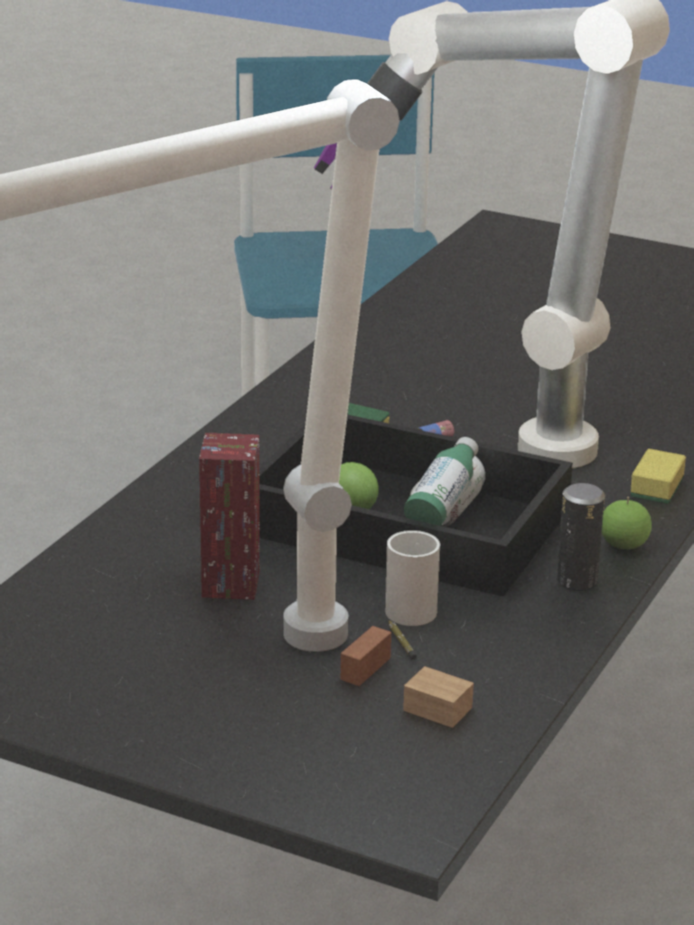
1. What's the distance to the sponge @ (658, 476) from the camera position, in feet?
9.5 ft
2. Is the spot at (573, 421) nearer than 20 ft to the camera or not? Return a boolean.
True
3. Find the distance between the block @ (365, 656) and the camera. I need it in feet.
8.1 ft
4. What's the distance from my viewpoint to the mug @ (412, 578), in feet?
8.4 ft
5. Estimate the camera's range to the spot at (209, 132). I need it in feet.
7.2 ft
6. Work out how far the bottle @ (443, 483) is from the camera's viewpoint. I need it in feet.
8.9 ft
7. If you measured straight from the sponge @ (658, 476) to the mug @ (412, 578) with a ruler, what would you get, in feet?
1.6 ft
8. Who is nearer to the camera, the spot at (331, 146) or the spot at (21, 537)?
The spot at (331, 146)
